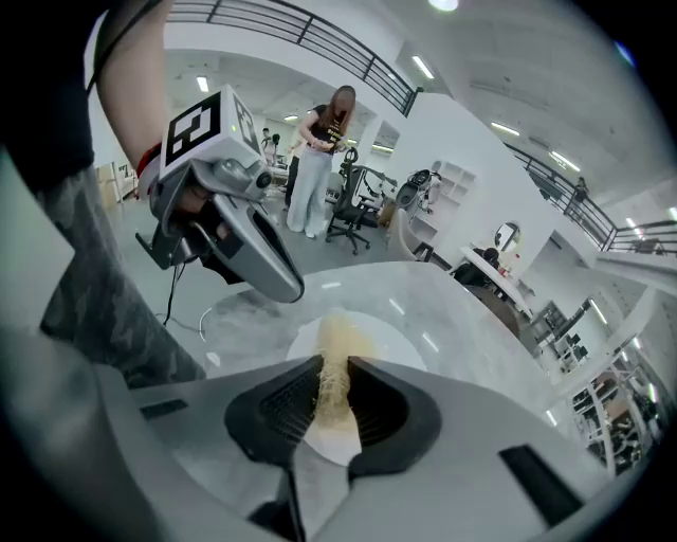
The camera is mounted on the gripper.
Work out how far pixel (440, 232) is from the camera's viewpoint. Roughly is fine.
~271cm
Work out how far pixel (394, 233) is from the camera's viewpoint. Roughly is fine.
~94cm
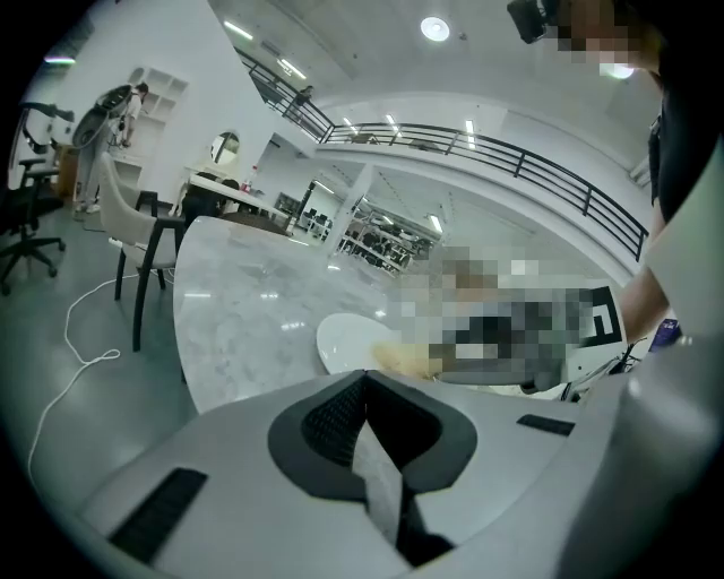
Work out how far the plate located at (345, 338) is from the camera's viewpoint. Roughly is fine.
~19cm
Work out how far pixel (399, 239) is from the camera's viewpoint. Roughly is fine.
~296cm
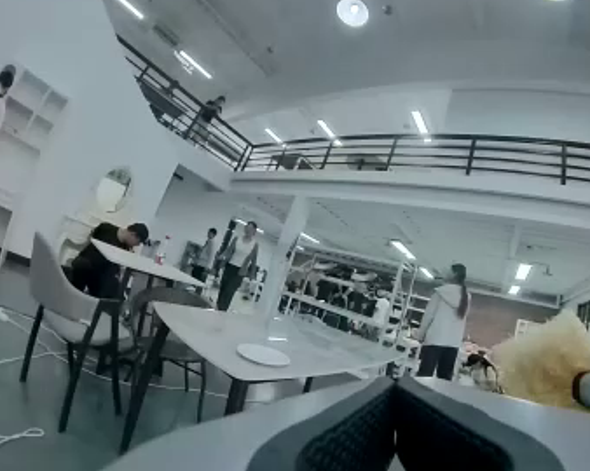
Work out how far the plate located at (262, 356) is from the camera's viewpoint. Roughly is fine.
~74cm
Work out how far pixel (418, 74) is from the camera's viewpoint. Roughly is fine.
~404cm
